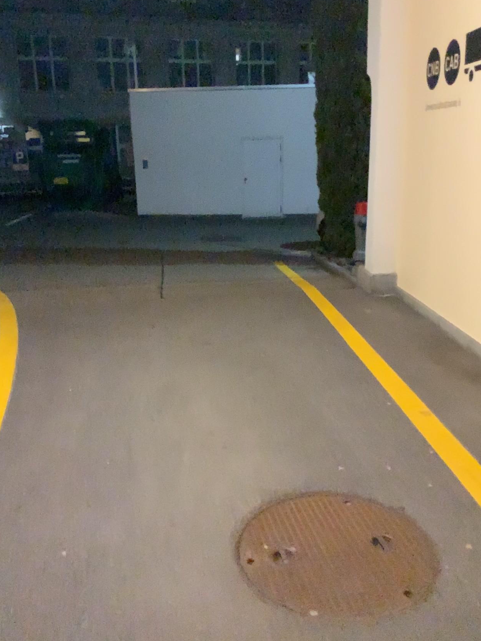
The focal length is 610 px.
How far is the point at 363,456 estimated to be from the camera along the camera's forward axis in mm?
3027

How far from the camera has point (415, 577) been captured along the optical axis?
2.19 metres

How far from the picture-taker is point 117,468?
2953mm

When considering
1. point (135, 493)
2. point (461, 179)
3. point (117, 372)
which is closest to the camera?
point (135, 493)

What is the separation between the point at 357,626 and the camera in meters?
1.98

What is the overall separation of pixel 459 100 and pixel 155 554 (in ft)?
12.3

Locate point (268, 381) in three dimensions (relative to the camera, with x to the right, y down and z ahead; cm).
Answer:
(18, 39, 399)

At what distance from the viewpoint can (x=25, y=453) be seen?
310 centimetres

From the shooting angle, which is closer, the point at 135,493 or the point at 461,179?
the point at 135,493

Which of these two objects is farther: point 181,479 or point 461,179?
point 461,179

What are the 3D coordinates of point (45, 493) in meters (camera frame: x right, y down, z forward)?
(-0.87, 0.77, 2.73)

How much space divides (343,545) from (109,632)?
3.00 feet

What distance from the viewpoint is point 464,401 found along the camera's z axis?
363cm

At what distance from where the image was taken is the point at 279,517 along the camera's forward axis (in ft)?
8.37

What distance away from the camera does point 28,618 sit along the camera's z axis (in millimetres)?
2024

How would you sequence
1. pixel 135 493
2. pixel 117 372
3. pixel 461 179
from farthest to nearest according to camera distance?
pixel 461 179 > pixel 117 372 > pixel 135 493

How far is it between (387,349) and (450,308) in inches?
26.7

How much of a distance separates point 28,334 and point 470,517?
11.9 ft

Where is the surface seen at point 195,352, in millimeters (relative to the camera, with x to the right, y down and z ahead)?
(-329, 234, 4522)

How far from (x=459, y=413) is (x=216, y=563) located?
181 centimetres

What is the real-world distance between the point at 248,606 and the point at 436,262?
3546 mm

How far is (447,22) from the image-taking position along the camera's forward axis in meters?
4.48
